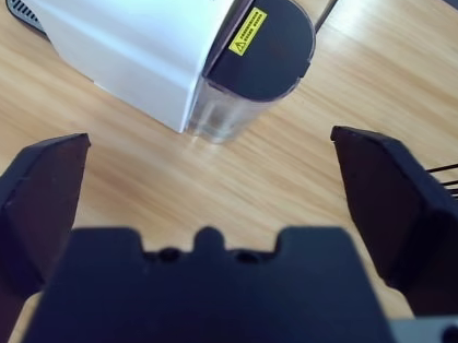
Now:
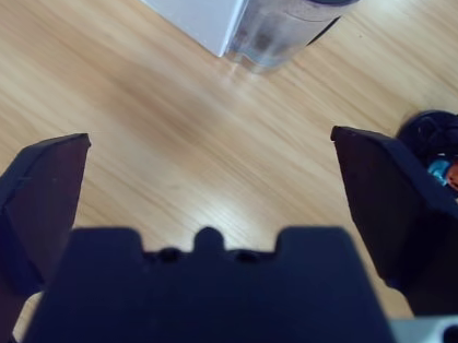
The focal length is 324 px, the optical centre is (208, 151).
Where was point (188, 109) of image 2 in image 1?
[155, 184]
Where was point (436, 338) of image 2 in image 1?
on the gripper
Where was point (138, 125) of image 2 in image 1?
[107, 205]
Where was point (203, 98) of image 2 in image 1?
[168, 172]
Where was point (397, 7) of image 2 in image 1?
[331, 73]
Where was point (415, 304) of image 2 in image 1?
on the gripper
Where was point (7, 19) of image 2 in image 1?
out of view
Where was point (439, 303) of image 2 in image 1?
on the gripper
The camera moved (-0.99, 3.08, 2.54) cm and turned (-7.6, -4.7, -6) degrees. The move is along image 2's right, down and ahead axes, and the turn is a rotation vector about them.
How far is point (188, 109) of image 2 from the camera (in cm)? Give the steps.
Match in image 1: (155, 184)
Lens distortion: small
With the camera's turn undone = (155, 184) rotated by (7.6, 4.7, 6) degrees = (181, 137)
Disparity in y = 137 - 109 = 28 px
Pixels from centre = 137 - 151 = -14 px
Depth = (focal length × move down - pixels from centre × move ahead) / disparity = (324 × 3.08 - (-14) × 2.54) / 28 = (997.92 - (-35.56)) / 28 = 1033.48 / 28 = 36.9 cm
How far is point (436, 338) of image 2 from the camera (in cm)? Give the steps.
Match in image 1: it moves with the camera, so can't triangulate
Depth ≈ 4.5 cm
